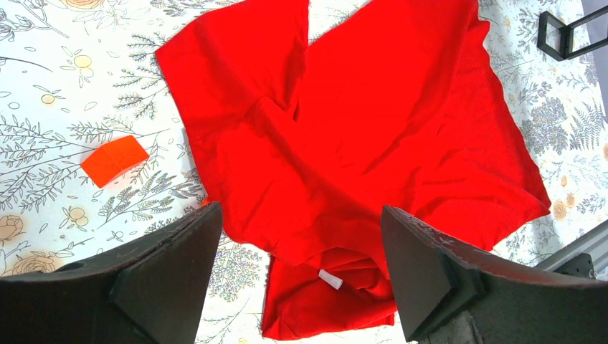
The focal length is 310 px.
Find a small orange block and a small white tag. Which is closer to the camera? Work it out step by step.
Small orange block: pixel (117, 157), depth ≈ 25.4 cm
Small white tag: pixel (328, 277), depth ≈ 32.6 cm
Comparison: 25.4 < 32.6
Answer: small orange block
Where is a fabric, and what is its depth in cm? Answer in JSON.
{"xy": [311, 118], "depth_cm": 34.4}
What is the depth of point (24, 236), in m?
0.240
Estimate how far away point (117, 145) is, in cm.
25.8
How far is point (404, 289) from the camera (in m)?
0.115
